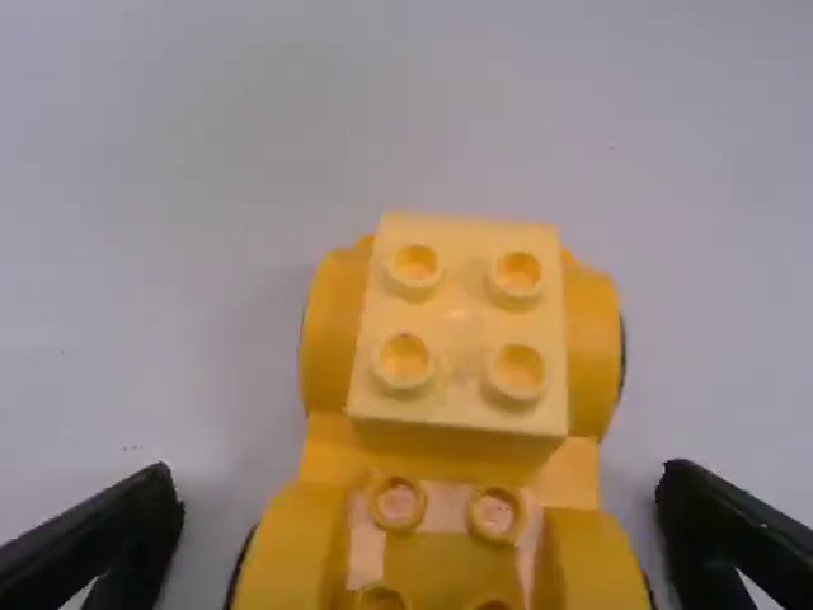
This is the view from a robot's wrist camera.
If a wiper moved leftward across the whole photo, which would it pass later, the pale yellow block located at [461, 331] or the car located at [333, 345]?
the car

To crop this photo so the car located at [333, 345] is cut out but the pale yellow block located at [461, 331] stays in, which side should be trimmed: right or left?
left

